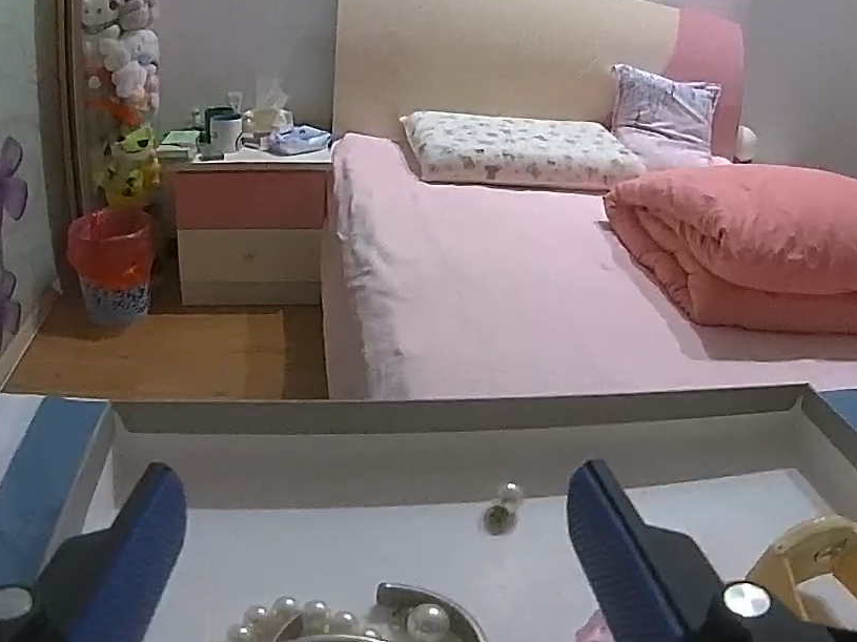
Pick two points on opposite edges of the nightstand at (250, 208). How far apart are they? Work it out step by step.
Actual size ≈ 46.2 cm
Edges: (250, 150), (252, 304)
Apparent size = √((252 - 250)² + (304 - 150)²) = 154 px
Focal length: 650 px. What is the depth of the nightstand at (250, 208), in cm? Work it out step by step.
Depth = focal length · actual size / apparent size = 650 · 46.2 / 154 = 195.0 cm
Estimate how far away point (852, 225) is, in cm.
101.0
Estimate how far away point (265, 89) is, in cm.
195.9
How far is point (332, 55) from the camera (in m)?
1.966
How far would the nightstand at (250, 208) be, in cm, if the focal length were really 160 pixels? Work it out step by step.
Depth = focal length · actual size / apparent size = 160 · 46.2 / 154 = 48.0 cm
